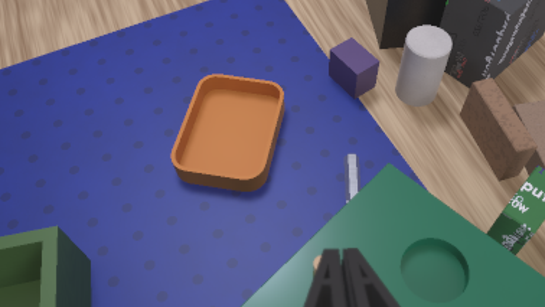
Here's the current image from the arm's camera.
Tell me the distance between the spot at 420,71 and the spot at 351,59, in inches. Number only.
1.9
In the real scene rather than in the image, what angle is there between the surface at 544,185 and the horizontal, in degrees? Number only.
0
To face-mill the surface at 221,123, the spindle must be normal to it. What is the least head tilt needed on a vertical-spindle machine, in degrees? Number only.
0
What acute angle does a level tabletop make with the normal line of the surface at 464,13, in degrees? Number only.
0
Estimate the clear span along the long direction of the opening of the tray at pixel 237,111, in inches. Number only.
3.0
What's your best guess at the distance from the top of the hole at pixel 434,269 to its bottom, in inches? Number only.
0.3
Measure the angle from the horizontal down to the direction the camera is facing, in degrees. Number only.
55
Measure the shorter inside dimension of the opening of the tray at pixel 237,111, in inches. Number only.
2.2
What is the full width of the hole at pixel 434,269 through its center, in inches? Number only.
1.2
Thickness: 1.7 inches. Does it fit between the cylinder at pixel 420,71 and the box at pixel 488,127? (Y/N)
N.
